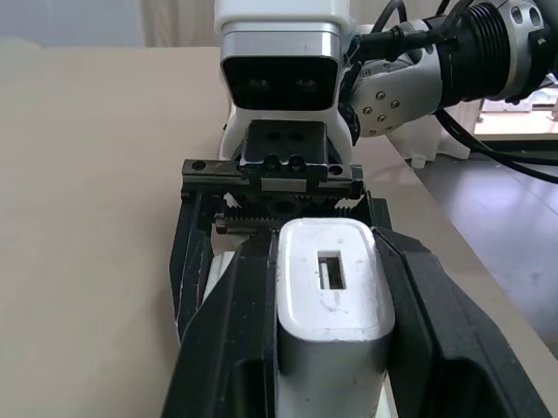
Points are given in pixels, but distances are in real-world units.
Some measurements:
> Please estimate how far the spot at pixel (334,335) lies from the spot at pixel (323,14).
10.4 cm.
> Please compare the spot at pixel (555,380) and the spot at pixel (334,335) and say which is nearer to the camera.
The spot at pixel (334,335).
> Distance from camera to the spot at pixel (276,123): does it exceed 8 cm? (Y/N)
Y.
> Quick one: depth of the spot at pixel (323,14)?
13.1 cm.
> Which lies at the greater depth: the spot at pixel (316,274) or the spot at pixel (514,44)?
The spot at pixel (514,44).
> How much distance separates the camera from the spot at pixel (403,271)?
7.7 cm.
